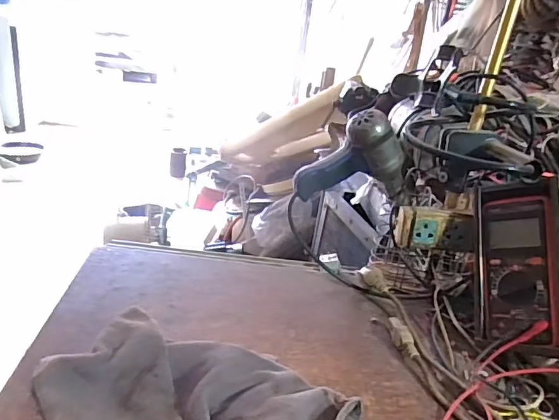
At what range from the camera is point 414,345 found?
0.580 m

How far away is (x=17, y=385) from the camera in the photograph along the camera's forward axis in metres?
0.437

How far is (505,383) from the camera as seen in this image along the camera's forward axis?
1.882 ft

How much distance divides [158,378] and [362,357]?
0.245 m

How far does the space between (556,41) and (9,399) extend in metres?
1.621

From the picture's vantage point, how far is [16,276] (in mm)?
2153

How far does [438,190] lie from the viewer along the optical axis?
2.345 ft

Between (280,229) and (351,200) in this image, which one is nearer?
(351,200)

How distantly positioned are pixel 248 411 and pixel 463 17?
1.761m

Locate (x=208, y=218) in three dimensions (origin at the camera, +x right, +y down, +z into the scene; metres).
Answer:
(-0.348, 0.041, 2.332)

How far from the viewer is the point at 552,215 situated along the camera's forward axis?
560mm

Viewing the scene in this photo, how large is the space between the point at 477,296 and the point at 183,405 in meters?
0.388

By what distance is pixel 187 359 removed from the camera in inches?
18.12

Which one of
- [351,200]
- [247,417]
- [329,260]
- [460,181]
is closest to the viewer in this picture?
[247,417]

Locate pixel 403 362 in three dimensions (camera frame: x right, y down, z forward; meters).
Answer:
(0.147, 0.181, 0.573)

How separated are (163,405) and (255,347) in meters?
0.144

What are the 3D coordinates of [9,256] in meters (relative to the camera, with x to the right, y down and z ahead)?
(-1.266, 0.219, 2.226)

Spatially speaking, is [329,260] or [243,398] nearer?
[243,398]

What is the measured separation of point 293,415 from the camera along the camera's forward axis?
0.423m

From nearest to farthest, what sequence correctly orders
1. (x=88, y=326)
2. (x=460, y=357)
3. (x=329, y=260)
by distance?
(x=88, y=326) → (x=460, y=357) → (x=329, y=260)

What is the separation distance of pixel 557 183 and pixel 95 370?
0.535m

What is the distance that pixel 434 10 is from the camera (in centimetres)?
236.0

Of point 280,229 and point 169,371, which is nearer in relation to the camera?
point 169,371
